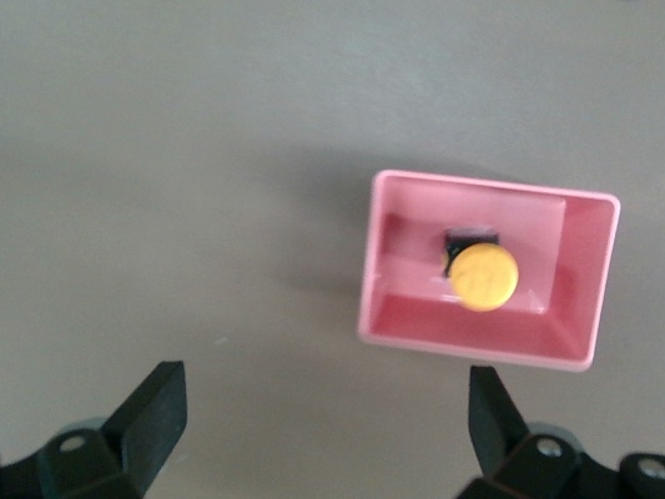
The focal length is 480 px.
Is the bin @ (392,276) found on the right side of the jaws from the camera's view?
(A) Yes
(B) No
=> A
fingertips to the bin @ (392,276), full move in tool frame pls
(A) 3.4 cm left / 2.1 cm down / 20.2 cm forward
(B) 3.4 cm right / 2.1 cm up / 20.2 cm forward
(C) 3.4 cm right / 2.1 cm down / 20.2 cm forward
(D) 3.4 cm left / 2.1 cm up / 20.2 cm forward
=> C
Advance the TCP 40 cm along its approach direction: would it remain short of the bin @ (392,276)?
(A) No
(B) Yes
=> A
